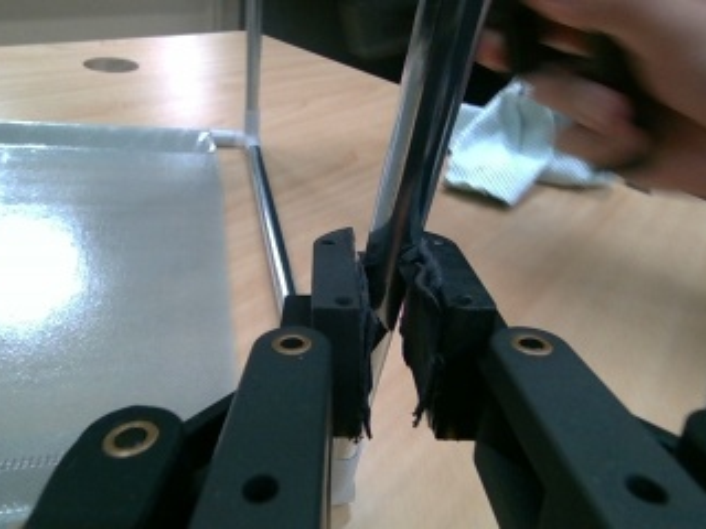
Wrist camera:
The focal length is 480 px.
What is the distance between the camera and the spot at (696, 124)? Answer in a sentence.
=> From the viewpoint of this photo, the spot at (696, 124) is 20.0cm away.
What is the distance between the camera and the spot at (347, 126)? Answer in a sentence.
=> From the viewpoint of this photo, the spot at (347, 126) is 41.1cm away.
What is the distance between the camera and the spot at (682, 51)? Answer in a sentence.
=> From the viewpoint of this photo, the spot at (682, 51) is 18.1cm away.
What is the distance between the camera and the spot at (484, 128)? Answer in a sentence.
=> From the viewpoint of this photo, the spot at (484, 128) is 37.7cm away.
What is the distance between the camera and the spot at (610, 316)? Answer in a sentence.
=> From the viewpoint of this photo, the spot at (610, 316) is 25.2cm away.
